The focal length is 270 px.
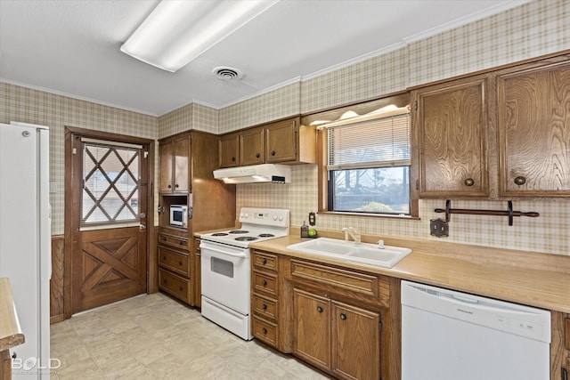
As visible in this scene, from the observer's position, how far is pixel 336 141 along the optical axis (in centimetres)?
280

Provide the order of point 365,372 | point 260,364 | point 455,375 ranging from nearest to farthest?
1. point 455,375
2. point 365,372
3. point 260,364

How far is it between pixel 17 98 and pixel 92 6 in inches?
77.3

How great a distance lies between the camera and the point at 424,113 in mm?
1845

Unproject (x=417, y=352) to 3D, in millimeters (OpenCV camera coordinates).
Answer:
(754, 929, 1556)

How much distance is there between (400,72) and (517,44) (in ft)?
2.22

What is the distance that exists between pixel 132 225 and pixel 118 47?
7.67 ft

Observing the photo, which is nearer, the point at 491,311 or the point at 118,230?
the point at 491,311

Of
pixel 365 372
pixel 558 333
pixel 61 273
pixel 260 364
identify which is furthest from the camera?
pixel 61 273

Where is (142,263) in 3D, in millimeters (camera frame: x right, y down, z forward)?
(-1936, 1008, 3721)

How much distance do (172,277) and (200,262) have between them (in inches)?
27.4

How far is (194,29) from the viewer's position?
1.71m

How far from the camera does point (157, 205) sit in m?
3.79

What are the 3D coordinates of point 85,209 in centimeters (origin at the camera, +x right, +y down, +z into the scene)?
(-239, 23, 327)

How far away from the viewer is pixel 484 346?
4.42ft

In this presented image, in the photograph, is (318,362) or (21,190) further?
(318,362)

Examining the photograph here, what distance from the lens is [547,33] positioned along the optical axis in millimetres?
1509

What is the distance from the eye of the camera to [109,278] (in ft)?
11.2

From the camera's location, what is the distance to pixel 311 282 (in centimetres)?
207

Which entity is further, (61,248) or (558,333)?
(61,248)

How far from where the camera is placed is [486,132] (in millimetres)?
1606

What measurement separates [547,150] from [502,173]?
22 centimetres

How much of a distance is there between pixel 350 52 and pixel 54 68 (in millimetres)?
2605
